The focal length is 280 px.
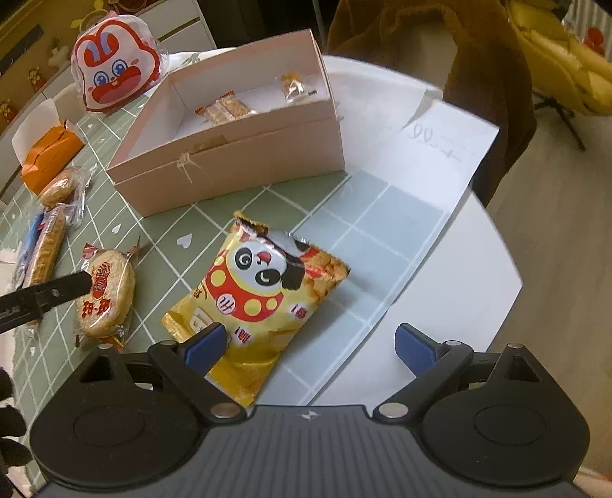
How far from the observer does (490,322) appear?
146 millimetres

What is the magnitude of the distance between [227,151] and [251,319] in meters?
0.12

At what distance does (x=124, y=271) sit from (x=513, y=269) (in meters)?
0.29

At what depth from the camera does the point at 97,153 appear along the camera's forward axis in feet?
1.20

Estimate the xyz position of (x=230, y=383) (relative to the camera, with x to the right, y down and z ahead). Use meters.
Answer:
(-0.045, 0.070, 0.147)

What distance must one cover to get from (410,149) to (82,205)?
1.334 feet

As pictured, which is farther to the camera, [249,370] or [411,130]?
[411,130]

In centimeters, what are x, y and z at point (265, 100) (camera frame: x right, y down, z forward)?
(-5.2, -18.5, 29.3)

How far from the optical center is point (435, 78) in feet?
1.51

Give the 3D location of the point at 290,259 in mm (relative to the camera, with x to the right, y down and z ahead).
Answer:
(-11, 0, 161)

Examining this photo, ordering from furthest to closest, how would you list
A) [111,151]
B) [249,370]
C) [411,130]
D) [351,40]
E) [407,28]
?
[351,40], [407,28], [111,151], [411,130], [249,370]

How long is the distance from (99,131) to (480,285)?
25.48 inches

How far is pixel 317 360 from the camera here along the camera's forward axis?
0.16m

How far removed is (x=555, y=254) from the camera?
747mm

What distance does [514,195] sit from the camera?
886 millimetres

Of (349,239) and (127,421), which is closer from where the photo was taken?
(127,421)

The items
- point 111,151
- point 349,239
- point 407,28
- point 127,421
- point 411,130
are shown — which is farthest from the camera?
point 407,28

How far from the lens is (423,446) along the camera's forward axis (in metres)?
0.04

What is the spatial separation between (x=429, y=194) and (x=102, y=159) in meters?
0.45

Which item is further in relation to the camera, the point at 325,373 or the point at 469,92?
the point at 469,92

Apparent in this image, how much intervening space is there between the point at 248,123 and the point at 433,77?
50.5 cm

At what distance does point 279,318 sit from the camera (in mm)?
152

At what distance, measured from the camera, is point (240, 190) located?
0.751 feet
